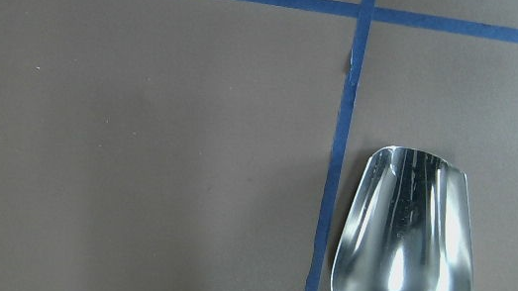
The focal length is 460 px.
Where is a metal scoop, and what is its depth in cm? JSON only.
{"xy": [402, 267], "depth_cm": 33.3}
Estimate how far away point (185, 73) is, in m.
0.35
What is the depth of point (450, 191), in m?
0.33
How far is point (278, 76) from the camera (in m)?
0.35
